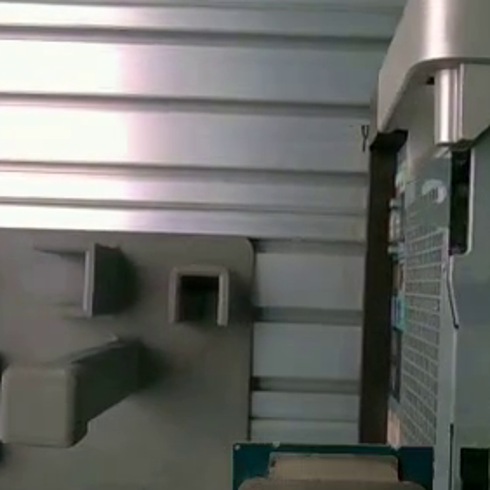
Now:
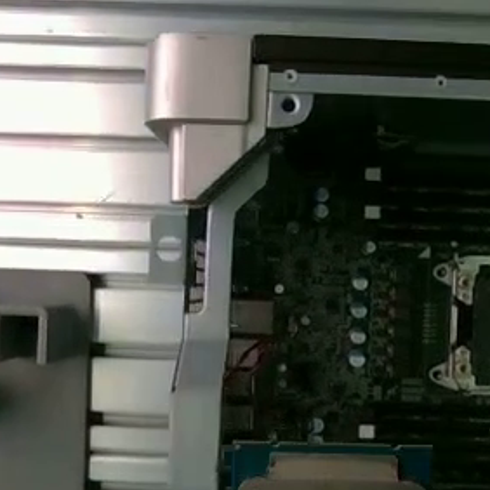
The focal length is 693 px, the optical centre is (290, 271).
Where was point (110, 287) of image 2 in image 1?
[269, 252]
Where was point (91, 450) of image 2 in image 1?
[252, 416]
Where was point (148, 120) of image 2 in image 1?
[419, 62]
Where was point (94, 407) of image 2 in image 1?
[255, 372]
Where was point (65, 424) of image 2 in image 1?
[227, 390]
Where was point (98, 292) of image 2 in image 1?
[259, 257]
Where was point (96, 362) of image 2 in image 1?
[258, 327]
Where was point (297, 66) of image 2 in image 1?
out of view
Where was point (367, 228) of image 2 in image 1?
out of view
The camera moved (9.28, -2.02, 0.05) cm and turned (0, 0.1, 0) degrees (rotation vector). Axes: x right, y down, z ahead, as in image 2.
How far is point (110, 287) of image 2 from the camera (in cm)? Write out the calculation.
Match in image 1: (269, 252)
Lens distortion: small
With the camera's turn undone = (269, 252) rotated by (0, -0.1, 0) degrees = (268, 252)
Shift in x = 268 - 110 = 158 px
Pixels from centre = 268 - 290 = -22 px
Depth = (focal length * move right - pixels from centre * move ahead) / shift = (693 * 9.28 - (-22) * 0.05) / 158 = (6431.04 - (-1.1)) / 158 = 6432.14 / 158 = 40.7 cm
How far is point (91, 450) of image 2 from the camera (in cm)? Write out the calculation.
Match in image 1: (252, 416)
Lens distortion: small
With the camera's turn undone = (252, 416) rotated by (0, -0.1, 0) degrees = (251, 416)
Shift in x = 251 - 91 = 160 px
Pixels from centre = 251 - 290 = -39 px
Depth = (focal length * move right - pixels from centre * move ahead) / shift = (693 * 9.28 - (-39) * 0.05) / 160 = (6431.04 - (-1.95)) / 160 = 6432.99 / 160 = 40.2 cm
